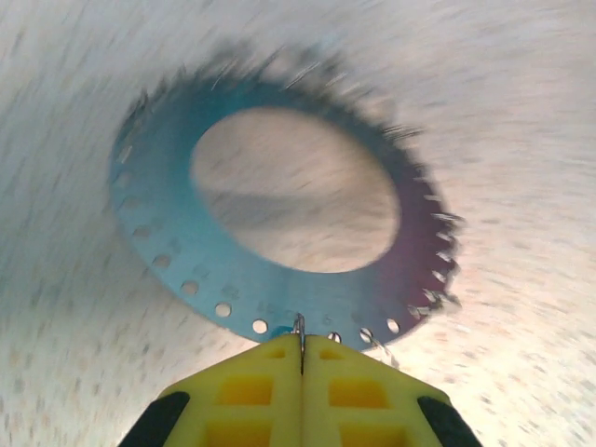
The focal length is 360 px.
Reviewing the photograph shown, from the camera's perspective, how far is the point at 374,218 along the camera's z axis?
19.3 centimetres

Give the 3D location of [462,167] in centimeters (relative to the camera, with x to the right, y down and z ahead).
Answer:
(9.4, -3.2, 20.7)

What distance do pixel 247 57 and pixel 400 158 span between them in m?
0.10

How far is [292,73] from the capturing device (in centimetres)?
19.3

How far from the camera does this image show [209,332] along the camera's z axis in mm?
171

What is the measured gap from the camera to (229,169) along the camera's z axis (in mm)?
181

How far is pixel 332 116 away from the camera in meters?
0.20

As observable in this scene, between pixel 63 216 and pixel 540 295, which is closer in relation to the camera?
pixel 63 216

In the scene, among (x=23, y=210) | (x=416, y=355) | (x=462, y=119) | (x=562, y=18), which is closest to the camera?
(x=23, y=210)

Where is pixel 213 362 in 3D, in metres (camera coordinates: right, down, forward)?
(-0.040, 0.066, 0.170)

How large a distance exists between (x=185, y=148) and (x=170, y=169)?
0.01m

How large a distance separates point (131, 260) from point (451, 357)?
6.70 inches

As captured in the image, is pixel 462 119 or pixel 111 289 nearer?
pixel 111 289

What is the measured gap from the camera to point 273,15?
0.20 m

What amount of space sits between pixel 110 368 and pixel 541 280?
23.3 cm

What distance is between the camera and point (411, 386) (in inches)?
2.62

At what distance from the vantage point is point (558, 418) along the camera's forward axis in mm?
201

